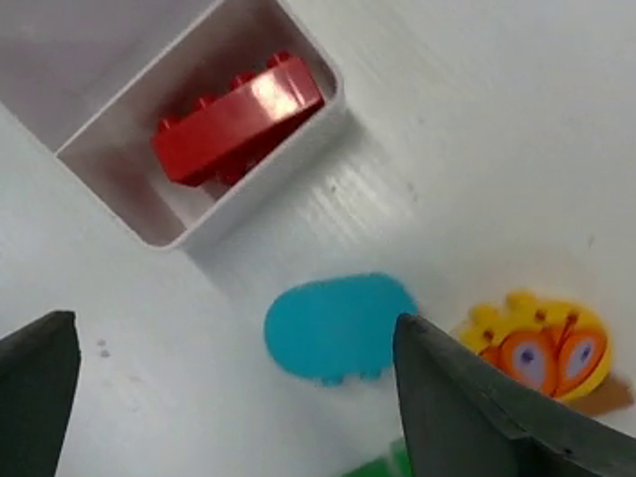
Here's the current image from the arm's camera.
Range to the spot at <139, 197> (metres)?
0.279

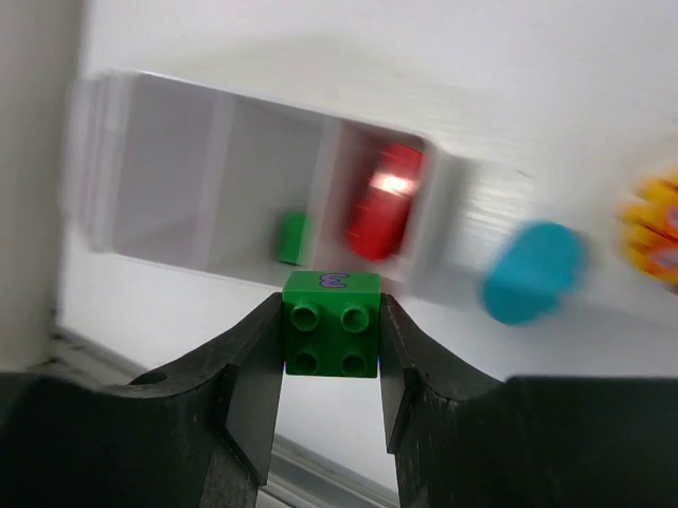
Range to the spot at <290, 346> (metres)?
0.133

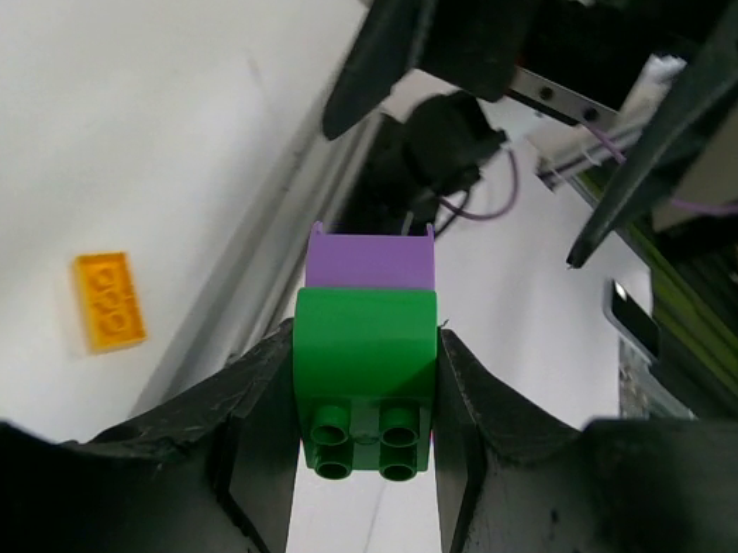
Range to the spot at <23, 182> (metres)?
0.382

